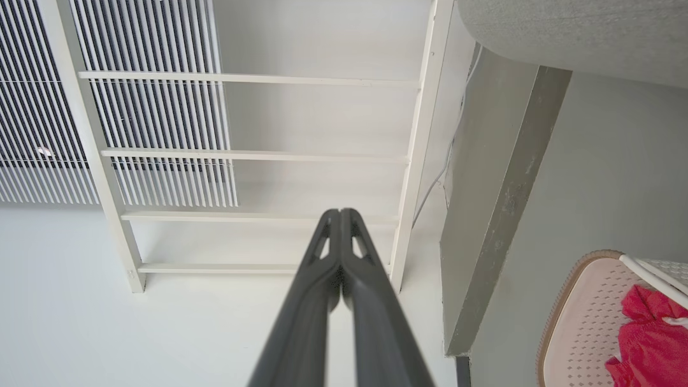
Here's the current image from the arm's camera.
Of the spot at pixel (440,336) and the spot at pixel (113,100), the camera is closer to the spot at pixel (113,100).
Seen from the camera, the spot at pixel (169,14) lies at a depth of 68.4 cm.
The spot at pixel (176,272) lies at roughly 96.6 cm from the camera.
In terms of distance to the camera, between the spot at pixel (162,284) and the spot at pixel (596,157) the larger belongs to the spot at pixel (162,284).
